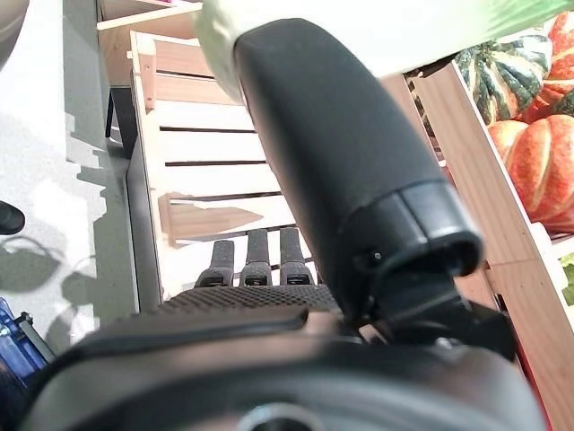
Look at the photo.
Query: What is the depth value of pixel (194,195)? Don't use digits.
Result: forty-five centimetres
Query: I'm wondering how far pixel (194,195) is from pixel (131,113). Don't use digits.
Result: thirty-two centimetres
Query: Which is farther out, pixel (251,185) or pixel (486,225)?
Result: pixel (251,185)
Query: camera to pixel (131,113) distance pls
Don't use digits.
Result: sixty-one centimetres
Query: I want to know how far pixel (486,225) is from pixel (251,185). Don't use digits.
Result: thirty-six centimetres
